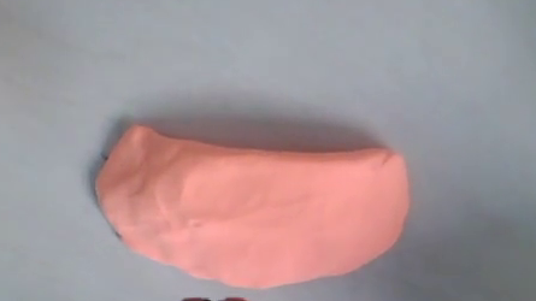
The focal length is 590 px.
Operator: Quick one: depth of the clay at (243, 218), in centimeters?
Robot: 16.9 cm.
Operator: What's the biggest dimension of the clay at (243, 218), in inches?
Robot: 3.5 in.
